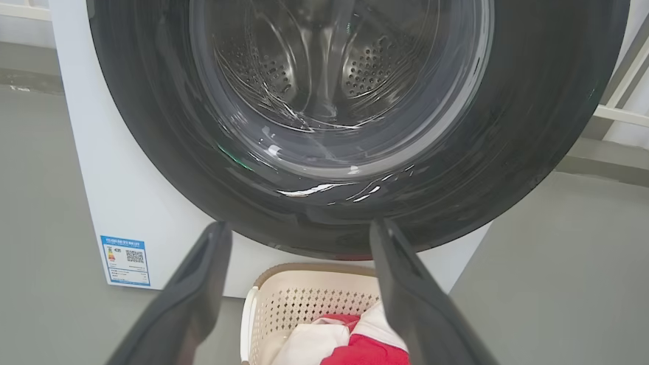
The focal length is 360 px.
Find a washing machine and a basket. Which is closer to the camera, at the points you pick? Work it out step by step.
Washing machine: at (259, 31), depth: about 42.8 cm
Basket: at (302, 291), depth: about 60.0 cm
Compare the depths: 42.8 < 60.0
Closer: washing machine
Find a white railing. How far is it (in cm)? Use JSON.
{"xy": [645, 116], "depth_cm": 148.3}
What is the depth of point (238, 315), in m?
0.627
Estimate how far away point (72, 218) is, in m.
0.687
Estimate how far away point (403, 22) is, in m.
0.429
